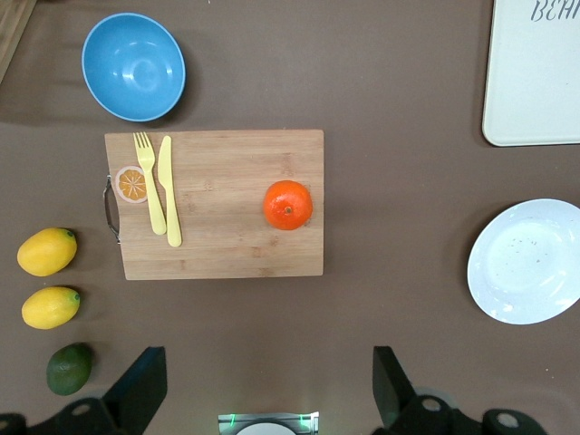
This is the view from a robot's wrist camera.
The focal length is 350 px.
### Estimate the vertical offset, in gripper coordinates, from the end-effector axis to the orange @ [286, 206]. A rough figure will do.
The gripper's vertical error to the orange @ [286, 206], expressed in its own frame, is 5 cm up.

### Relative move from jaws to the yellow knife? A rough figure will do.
That's 18 cm left, 11 cm up and 38 cm forward.

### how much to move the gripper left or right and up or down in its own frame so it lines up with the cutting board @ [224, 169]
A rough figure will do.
In the end effector's frame, pointing the fingers straight at the cutting board @ [224, 169] calls for a shift of 10 cm left and 11 cm up.

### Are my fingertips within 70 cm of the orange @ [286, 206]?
yes

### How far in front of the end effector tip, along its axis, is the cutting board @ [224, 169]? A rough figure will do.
38 cm along the approach axis.

